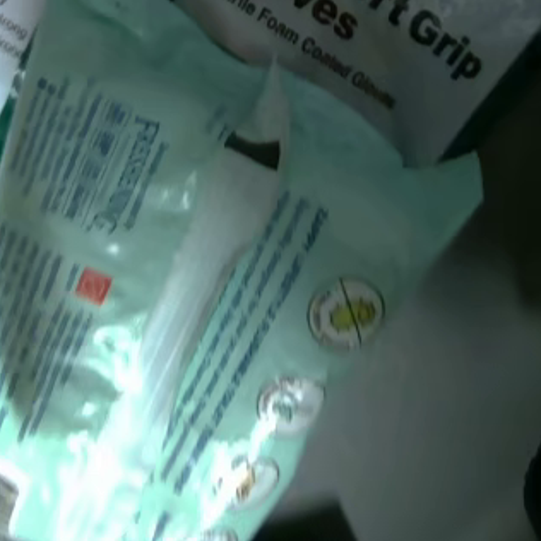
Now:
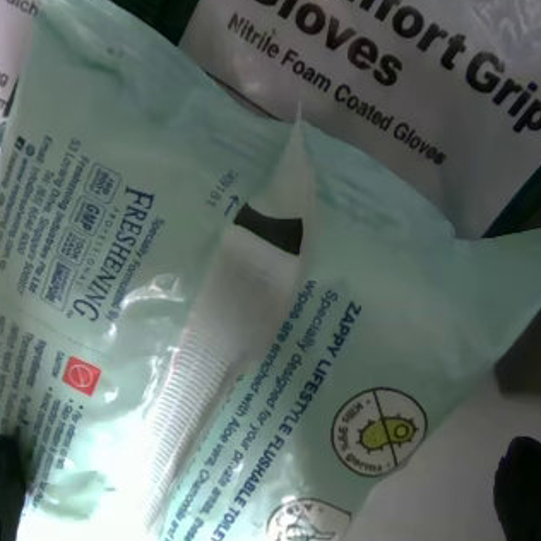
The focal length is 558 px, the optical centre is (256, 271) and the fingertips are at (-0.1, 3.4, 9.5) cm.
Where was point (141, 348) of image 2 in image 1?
[148, 256]
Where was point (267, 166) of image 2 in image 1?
[250, 101]
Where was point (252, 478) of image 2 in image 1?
[245, 360]
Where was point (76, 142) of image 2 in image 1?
[91, 81]
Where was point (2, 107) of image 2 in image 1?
[19, 58]
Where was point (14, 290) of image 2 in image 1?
[37, 211]
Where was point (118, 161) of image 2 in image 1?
[128, 96]
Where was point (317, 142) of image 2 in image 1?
[290, 82]
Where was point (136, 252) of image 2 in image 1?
[146, 171]
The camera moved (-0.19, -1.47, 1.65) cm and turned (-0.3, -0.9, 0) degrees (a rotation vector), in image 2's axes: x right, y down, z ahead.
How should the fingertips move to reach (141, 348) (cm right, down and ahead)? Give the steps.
Match in image 1: (148, 256)
Lens distortion: small
With the camera's turn undone = (148, 256) rotated by (0.3, 0.9, 0) degrees = (157, 253)
Parallax in y = 253 - 348 = -95 px
Pixels from centre = 253 - 271 = -18 px
Depth = (focal length · move down - pixels from centre · move ahead) / parallax = (558 · (-1.47) - (-18) · 1.65) / (-95) = (-820.26 - (-29.7)) / (-95) = -790.56 / (-95) = 8.3 cm
Right of the camera = (x - centre x) · depth / focal length = (141 - 256) · 8.3 / 558 = -1.7 cm
Down from the camera = (y - centre y) · depth / focal length = (348 - 271) · 8.3 / 558 = 1.1 cm
From the fingertips = (right, down, depth) - fingertips = (-1.7, 1.1, 8.3) - (-0.1, 3.4, 9.5) = (-1.6, -2.3, -1.2) cm
Would the fingertips close on that exact spot? no
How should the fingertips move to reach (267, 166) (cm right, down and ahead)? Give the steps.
Match in image 1: (250, 101)
Lens distortion: small
With the camera's turn undone = (250, 101) rotated by (0.3, 0.9, 0) degrees = (259, 98)
Parallax in y = 98 - 166 = -68 px
Pixels from centre = 98 - 271 = -173 px
Depth = (focal length · move down - pixels from centre · move ahead) / parallax = (558 · (-1.47) - (-173) · 1.65) / (-68) = (-820.26 - (-285.45)) / (-68) = -534.81 / (-68) = 7.9 cm
Right of the camera = (x - centre x) · depth / focal length = (267 - 256) · 7.9 / 558 = 0.2 cm
Down from the camera = (y - centre y) · depth / focal length = (166 - 271) · 7.9 / 558 = -1.5 cm
From the fingertips = (right, down, depth) - fingertips = (0.2, -1.5, 7.9) - (-0.1, 3.4, 9.5) = (0.3, -4.9, -1.6) cm
Would the fingertips close on that exact spot? no
